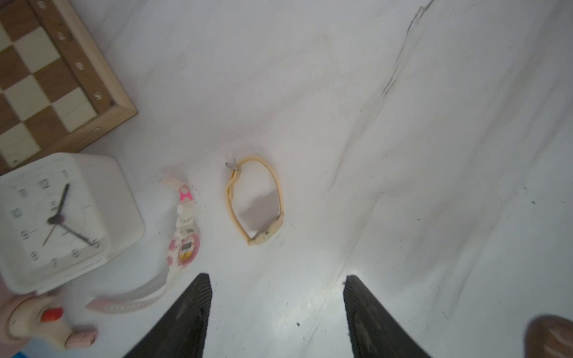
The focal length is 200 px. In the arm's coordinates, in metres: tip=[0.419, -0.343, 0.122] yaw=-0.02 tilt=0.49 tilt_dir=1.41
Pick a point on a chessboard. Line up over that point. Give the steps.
Chessboard: at (47, 77)
Going straight down, the gripper lands at: (276, 231)
Error right in the image ≈ -0.183 m
Error up in the image ≈ 0.124 m
Image right, in the arm's axes = (cos(yaw), sin(yaw)) = (cos(-0.02), sin(-0.02)) = (1.000, -0.020)
Image up, in the arm's axes = (-sin(yaw), cos(yaw)) = (0.020, 1.000)
Move = error right × image right + error up × image up = -0.183 × (1.000, -0.020) + 0.124 × (0.020, 1.000) = (-0.181, 0.128) m
Target = tip + move = (0.419, -0.343) + (-0.181, 0.128) = (0.238, -0.215) m
Distance to move = √((-0.181)² + 0.128²) = 0.222 m
Lined up to begin with (within 0.02 m)? 0.222 ≥ 0.02, so no
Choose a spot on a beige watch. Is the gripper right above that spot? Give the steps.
Beige watch: at (263, 234)
Going straight down, the gripper lands at: (276, 231)
Error right in the image ≈ -0.012 m
Error up in the image ≈ -0.002 m
Image right, in the arm's axes = (cos(yaw), sin(yaw)) = (cos(-0.02), sin(-0.02)) = (1.000, -0.020)
Image up, in the arm's axes = (-sin(yaw), cos(yaw)) = (0.020, 1.000)
Move = error right × image right + error up × image up = -0.012 × (1.000, -0.020) + (-0.002) × (0.020, 1.000) = (-0.012, -0.002) m
Target = tip + move = (0.419, -0.343) + (-0.012, -0.002) = (0.407, -0.345) m
Distance to move = √((-0.012)² + (-0.002)²) = 0.012 m
Lined up (within 0.02 m)? 0.012 < 0.02, so yes
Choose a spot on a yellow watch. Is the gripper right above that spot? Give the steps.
Yellow watch: at (257, 201)
Going straight down, the gripper lands at: (276, 231)
Error right in the image ≈ -0.019 m
Error up in the image ≈ 0.027 m
Image right, in the arm's axes = (cos(yaw), sin(yaw)) = (cos(-0.02), sin(-0.02)) = (1.000, -0.020)
Image up, in the arm's axes = (-sin(yaw), cos(yaw)) = (0.020, 1.000)
Move = error right × image right + error up × image up = -0.019 × (1.000, -0.020) + 0.027 × (0.020, 1.000) = (-0.018, 0.027) m
Target = tip + move = (0.419, -0.343) + (-0.018, 0.027) = (0.401, -0.316) m
Distance to move = √((-0.018)² + 0.027²) = 0.032 m
Lined up (within 0.02 m)? 0.032 ≥ 0.02, so no
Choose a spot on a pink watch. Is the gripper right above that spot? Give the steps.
Pink watch: at (185, 248)
Going straight down, the gripper lands at: (276, 231)
Error right in the image ≈ -0.081 m
Error up in the image ≈ -0.009 m
Image right, in the arm's axes = (cos(yaw), sin(yaw)) = (cos(-0.02), sin(-0.02)) = (1.000, -0.020)
Image up, in the arm's axes = (-sin(yaw), cos(yaw)) = (0.020, 1.000)
Move = error right × image right + error up × image up = -0.081 × (1.000, -0.020) + (-0.009) × (0.020, 1.000) = (-0.081, -0.007) m
Target = tip + move = (0.419, -0.343) + (-0.081, -0.007) = (0.338, -0.350) m
Distance to move = √((-0.081)² + (-0.007)²) = 0.081 m
Lined up (within 0.02 m)? 0.081 ≥ 0.02, so no
